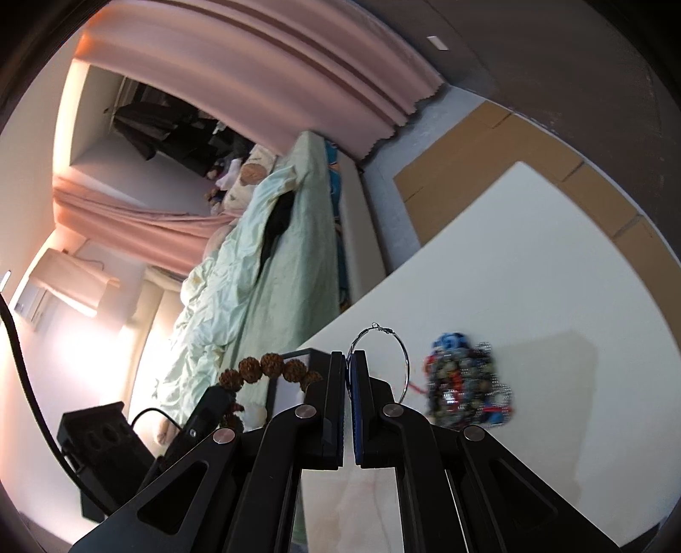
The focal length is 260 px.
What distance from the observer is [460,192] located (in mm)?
847

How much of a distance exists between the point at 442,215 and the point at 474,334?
78.8 centimetres

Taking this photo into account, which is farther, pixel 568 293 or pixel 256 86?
pixel 256 86

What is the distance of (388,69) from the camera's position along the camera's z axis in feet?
3.329

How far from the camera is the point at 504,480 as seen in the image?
4.9cm

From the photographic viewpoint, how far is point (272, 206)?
786mm

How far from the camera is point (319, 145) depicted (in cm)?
122.8

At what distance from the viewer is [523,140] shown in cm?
65.6

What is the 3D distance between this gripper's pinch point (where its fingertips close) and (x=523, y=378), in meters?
0.140

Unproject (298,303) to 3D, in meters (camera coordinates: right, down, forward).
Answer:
(-0.094, 0.022, 0.534)

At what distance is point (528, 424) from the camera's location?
138mm

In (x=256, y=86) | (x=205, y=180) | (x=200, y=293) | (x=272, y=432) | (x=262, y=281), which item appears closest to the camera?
(x=272, y=432)

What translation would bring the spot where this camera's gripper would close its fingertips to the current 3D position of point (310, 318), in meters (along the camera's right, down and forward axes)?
(-0.068, 0.015, 0.388)

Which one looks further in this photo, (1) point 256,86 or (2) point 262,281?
(1) point 256,86

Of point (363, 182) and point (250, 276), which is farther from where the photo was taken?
point (363, 182)

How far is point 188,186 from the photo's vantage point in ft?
6.647

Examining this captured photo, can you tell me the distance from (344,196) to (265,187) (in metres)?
0.336

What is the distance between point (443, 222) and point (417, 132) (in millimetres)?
724

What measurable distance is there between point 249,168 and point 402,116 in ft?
3.427

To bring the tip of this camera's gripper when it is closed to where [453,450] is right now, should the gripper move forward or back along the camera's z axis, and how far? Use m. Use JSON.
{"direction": "back", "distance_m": 0.065}

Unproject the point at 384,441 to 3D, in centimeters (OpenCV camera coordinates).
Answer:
(1.2, 4.6, 7.1)

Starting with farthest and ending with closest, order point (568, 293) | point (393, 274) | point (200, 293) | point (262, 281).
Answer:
point (200, 293) → point (262, 281) → point (393, 274) → point (568, 293)

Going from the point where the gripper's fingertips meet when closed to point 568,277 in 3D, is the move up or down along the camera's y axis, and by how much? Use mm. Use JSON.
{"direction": "up", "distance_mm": 48}

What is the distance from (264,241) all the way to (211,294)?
602 millimetres

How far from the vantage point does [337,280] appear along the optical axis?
2.131 feet

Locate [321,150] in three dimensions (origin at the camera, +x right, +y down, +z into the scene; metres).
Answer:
(-0.113, -0.716, 1.183)

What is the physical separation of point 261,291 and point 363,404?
690 millimetres
